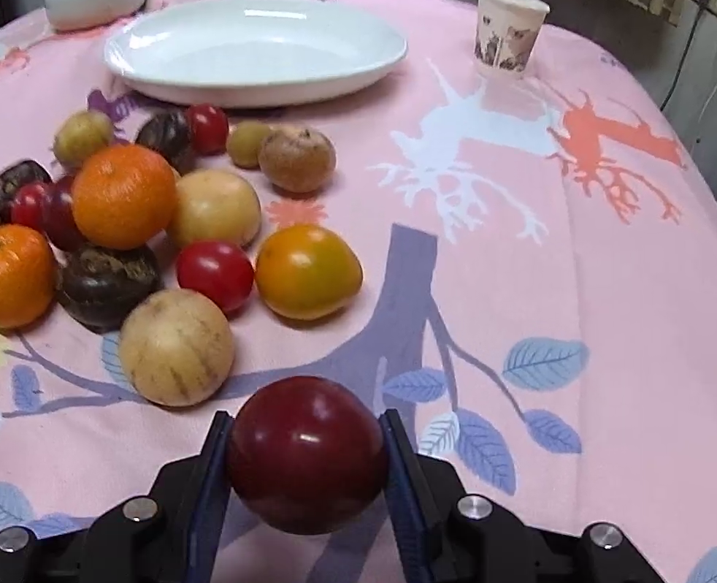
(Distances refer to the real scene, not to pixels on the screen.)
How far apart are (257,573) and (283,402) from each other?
0.224 ft

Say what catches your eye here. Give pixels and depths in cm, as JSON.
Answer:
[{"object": "dark red plum", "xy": [309, 454], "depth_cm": 8.9}]

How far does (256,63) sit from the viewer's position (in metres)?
0.339

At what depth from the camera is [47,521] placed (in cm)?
11.1

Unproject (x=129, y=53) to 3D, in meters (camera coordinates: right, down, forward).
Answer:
(-0.192, -0.211, 0.314)

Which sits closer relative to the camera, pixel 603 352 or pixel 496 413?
pixel 496 413

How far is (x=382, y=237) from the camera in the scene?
0.222 meters

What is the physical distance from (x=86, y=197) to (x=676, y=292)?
0.304 meters

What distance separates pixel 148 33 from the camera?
1.123 feet

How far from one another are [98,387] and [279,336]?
0.076 metres

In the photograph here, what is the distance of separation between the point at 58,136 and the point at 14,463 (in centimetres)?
19.1

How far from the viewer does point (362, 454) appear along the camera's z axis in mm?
93

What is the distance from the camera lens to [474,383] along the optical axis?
174 mm

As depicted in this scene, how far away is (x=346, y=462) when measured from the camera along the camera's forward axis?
0.298 feet

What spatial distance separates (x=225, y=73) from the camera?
32.2cm

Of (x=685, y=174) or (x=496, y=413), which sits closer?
(x=496, y=413)

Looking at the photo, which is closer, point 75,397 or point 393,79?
point 75,397

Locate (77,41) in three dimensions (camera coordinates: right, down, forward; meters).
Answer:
(-0.310, -0.294, 0.381)
